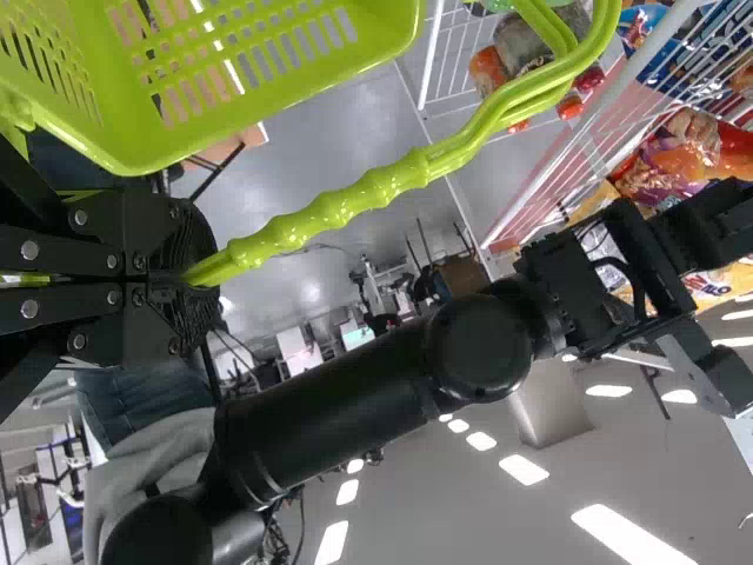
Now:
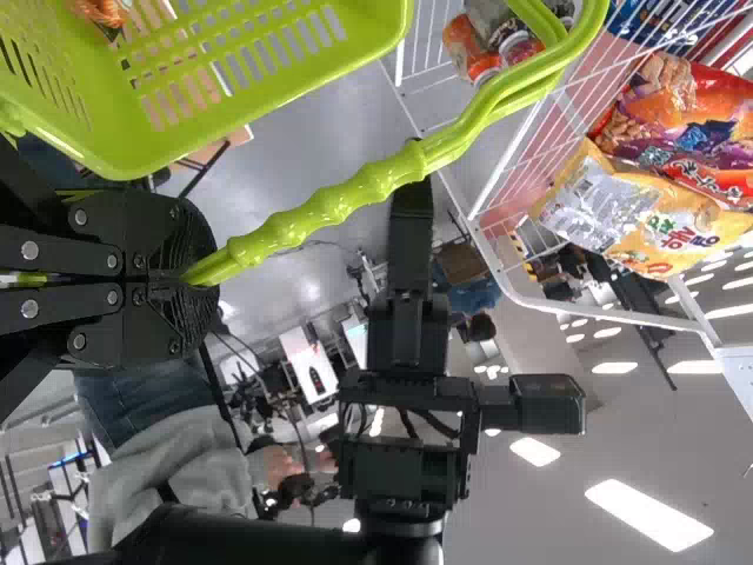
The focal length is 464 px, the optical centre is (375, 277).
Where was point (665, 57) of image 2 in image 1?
[692, 114]
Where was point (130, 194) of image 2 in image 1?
on the gripper
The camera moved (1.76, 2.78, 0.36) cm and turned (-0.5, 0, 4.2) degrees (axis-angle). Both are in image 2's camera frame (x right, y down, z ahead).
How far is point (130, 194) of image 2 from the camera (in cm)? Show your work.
In image 1: it moves with the camera, so can't triangulate
Depth by eye ≈ 14.9 cm
